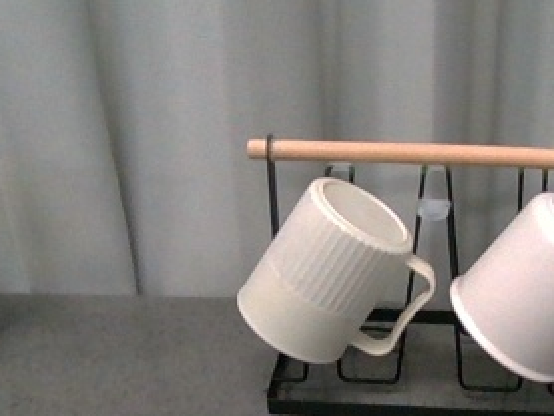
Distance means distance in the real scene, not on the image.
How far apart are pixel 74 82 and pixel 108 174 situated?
81mm

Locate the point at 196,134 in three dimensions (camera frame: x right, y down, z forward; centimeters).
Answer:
(-6.3, -5.8, 66.6)

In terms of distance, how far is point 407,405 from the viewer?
0.54m

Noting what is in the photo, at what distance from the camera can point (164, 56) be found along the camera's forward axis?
649 mm

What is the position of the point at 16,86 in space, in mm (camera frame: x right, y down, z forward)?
(-195, -90, 651)

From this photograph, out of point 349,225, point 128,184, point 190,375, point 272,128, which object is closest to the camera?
point 349,225

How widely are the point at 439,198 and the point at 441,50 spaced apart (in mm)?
139

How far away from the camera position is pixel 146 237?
72.5cm

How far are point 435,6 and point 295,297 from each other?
25.0 cm

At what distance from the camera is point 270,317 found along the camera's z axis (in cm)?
50.6

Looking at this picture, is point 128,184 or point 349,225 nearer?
point 349,225

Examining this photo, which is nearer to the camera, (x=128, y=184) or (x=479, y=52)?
(x=479, y=52)

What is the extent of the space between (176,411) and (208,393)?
29mm

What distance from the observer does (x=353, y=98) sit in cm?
65.4

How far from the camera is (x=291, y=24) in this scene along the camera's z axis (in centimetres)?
62.2

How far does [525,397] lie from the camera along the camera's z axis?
0.55m

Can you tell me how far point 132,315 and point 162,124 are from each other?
16.4cm

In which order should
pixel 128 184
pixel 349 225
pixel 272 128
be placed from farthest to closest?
pixel 128 184, pixel 272 128, pixel 349 225

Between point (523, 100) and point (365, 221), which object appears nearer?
point (365, 221)

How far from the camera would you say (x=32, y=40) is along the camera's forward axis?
24.98 inches

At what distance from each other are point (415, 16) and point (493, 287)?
9.17 inches

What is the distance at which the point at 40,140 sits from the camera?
67.1 cm

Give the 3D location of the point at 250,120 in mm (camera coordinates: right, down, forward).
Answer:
(-19, -67, 643)
